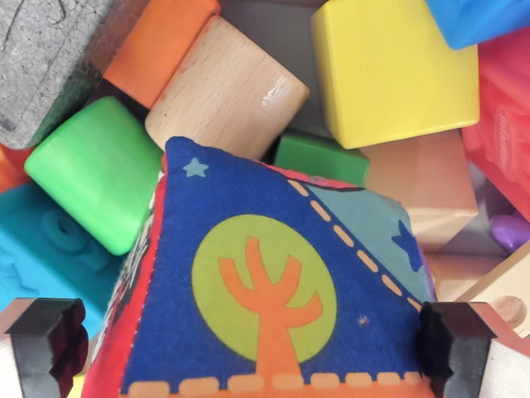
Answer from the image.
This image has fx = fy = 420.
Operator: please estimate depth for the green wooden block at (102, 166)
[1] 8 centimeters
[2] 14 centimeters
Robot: 2
